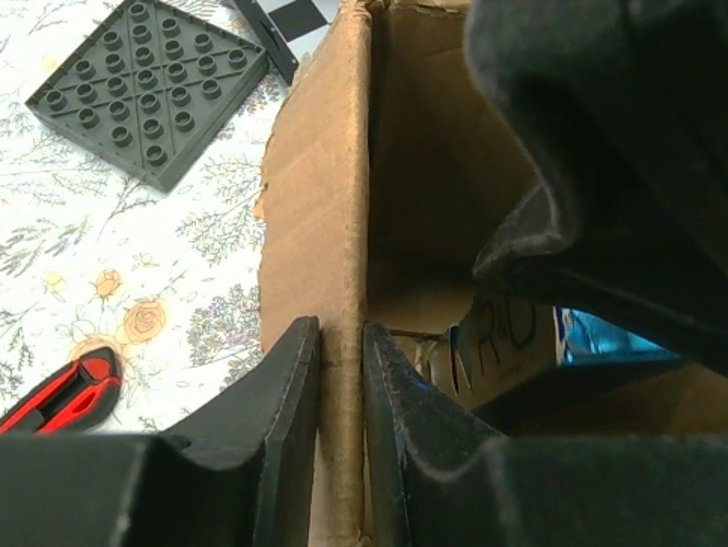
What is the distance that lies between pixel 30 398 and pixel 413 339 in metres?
0.228

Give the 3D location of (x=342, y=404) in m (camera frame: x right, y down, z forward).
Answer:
(-0.005, 0.029, 0.132)

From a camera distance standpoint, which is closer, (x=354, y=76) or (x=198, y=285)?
(x=354, y=76)

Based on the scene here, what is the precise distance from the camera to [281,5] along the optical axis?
0.446 metres

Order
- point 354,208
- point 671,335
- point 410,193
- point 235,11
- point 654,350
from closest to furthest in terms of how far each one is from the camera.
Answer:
point 671,335
point 354,208
point 654,350
point 410,193
point 235,11

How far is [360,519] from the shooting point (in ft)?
0.408

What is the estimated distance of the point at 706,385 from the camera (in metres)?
0.166

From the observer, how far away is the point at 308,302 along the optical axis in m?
0.156

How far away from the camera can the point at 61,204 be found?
410 mm

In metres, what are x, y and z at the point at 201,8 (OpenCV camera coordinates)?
(-0.134, -0.219, 0.478)

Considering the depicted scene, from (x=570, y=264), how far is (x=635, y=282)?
0.039 ft

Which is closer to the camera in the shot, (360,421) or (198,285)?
(360,421)

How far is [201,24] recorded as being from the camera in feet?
1.454

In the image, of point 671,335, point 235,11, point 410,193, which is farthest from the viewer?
point 235,11

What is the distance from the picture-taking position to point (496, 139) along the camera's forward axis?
240 millimetres

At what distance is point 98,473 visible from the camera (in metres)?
0.032

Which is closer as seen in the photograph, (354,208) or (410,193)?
(354,208)

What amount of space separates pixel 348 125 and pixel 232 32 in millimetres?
356

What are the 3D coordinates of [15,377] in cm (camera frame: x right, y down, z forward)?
(-21.9, 6.5, 36.3)

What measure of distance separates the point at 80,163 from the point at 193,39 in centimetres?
12.4

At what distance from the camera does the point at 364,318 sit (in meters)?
0.143

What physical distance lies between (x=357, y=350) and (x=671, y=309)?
6.6cm
